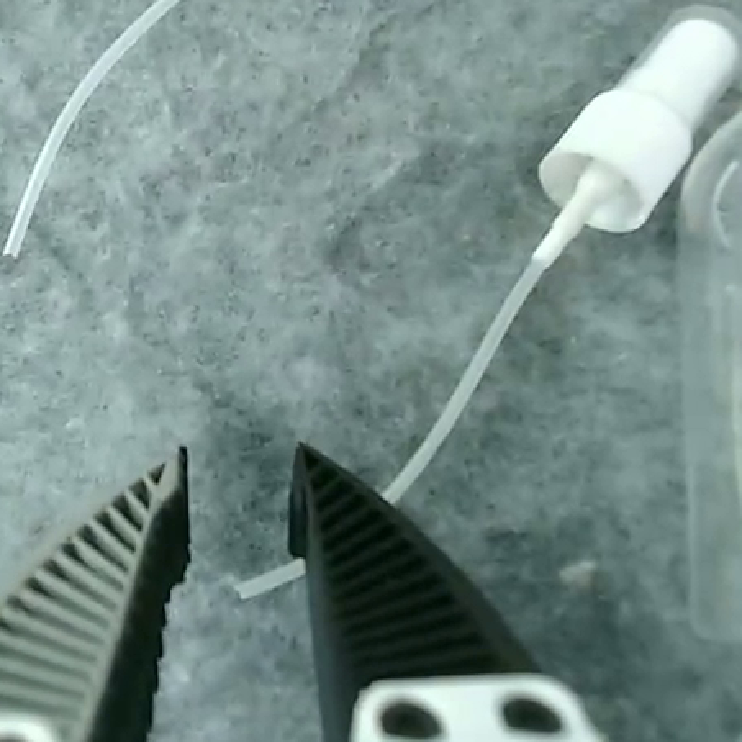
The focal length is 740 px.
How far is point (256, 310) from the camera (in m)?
0.16
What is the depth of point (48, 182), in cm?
16.8
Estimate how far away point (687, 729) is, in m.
0.13
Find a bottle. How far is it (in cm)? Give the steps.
Position in the image: (734, 226)
Opposite edges: (735, 115), (735, 637)
Apparent size = 637 - 115 = 522 px
True size ~ 10.0 cm
Distance from the camera = focal length * true size / apparent size = 740 * 10.0 / 522 = 14.2 cm
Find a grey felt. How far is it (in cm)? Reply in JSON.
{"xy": [294, 213], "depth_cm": 15.9}
